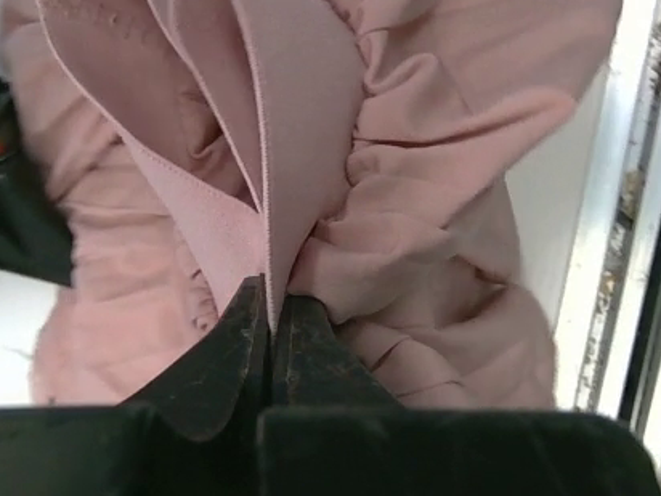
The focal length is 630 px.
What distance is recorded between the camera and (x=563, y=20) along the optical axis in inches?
6.19

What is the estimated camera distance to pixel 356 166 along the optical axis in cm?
14.7

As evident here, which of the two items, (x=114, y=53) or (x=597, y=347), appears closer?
(x=114, y=53)

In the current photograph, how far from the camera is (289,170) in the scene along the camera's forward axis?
12.8 centimetres

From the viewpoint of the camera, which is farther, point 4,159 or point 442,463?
point 4,159

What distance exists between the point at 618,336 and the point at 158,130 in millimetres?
216

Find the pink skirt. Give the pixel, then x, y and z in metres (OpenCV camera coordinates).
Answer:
(462, 37), at (0.034, -0.055, 0.162)

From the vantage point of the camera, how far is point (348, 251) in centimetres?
13.4

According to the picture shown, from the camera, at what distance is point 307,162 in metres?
0.13

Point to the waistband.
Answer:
(270, 117)

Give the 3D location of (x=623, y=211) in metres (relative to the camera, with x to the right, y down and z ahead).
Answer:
(0.125, -0.016, 0.271)

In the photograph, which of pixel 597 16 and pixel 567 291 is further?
pixel 567 291

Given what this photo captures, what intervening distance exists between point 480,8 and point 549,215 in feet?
0.44

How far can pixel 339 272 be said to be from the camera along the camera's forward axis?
0.425 ft

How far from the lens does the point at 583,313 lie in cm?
28.1

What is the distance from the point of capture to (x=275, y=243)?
125 millimetres

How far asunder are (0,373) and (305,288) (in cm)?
29.7

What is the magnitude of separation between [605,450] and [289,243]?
3.87 inches

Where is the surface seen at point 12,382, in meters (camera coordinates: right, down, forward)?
(-0.182, 0.077, 0.353)
